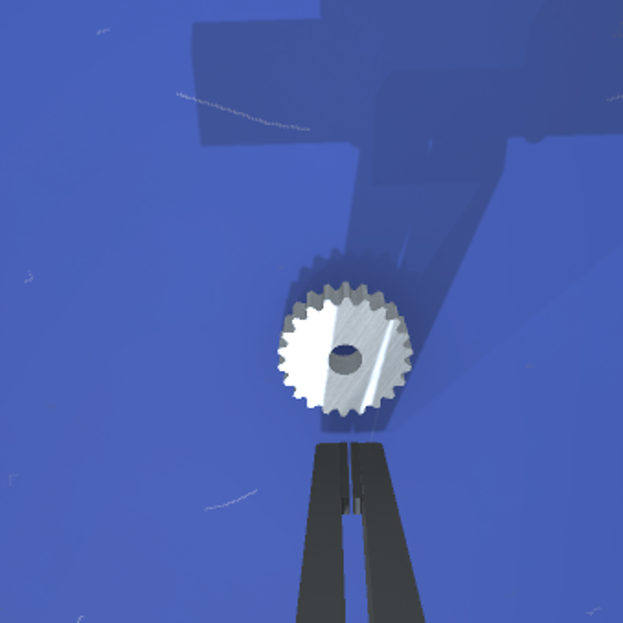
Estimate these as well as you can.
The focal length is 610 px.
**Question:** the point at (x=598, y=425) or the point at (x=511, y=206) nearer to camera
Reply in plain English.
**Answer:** Closer: the point at (x=511, y=206)

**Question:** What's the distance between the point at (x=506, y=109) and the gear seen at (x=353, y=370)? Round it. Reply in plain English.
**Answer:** Roughly 6 cm.

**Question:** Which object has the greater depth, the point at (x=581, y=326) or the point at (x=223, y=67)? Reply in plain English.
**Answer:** I think the point at (x=581, y=326).

